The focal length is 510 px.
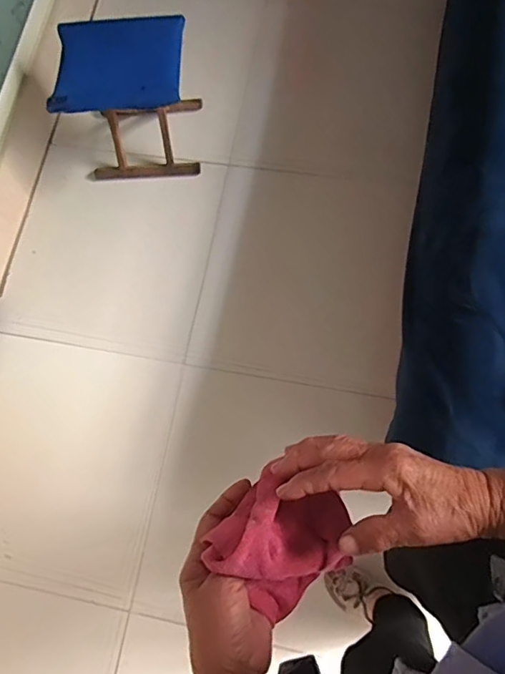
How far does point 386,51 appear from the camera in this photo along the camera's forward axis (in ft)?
4.840

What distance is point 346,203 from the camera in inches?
52.51

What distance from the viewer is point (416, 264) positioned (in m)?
0.999

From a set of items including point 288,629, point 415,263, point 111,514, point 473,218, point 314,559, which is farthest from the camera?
point 111,514

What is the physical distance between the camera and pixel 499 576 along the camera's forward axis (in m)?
0.362

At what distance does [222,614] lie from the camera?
0.361m

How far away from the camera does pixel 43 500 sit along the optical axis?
4.552 ft

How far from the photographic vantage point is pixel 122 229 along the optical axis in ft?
5.045

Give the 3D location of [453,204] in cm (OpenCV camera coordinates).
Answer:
(37.5, -24.6, 94.4)

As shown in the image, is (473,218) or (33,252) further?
(33,252)

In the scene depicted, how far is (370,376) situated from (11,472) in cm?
98.6

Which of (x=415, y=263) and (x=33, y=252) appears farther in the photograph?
(x=33, y=252)

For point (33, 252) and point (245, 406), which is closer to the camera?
point (245, 406)

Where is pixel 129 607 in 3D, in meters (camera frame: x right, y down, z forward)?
(-0.295, 0.646, 1.211)

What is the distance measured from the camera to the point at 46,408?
145.8 centimetres

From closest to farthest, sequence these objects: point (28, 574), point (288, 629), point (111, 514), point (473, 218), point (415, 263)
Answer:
point (473, 218)
point (415, 263)
point (288, 629)
point (28, 574)
point (111, 514)

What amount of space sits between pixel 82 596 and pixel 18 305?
814mm

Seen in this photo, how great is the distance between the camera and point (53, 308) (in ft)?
4.917

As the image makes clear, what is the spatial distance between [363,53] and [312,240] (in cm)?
59.3

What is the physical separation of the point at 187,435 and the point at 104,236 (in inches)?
26.02

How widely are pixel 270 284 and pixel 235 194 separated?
28.4cm

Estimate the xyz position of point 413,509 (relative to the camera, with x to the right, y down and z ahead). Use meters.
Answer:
(0.110, 0.117, 0.345)

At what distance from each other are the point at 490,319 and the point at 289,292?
63.3 centimetres
